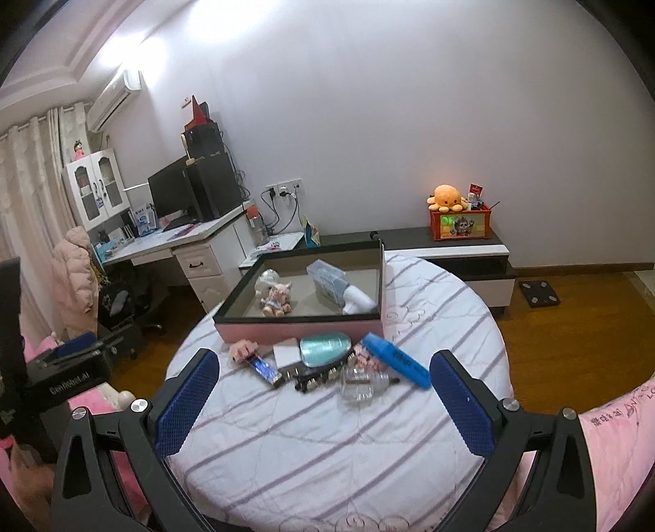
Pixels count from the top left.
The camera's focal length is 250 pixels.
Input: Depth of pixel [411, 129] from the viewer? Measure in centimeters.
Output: I'd say 113.5 centimeters.
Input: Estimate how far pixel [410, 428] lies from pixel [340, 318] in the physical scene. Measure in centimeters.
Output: I get 17.1 centimeters.
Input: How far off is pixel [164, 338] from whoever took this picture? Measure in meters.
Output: The depth is 1.735 meters.
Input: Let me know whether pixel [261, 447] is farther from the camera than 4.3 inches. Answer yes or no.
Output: Yes
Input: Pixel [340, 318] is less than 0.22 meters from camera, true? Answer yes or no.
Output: No
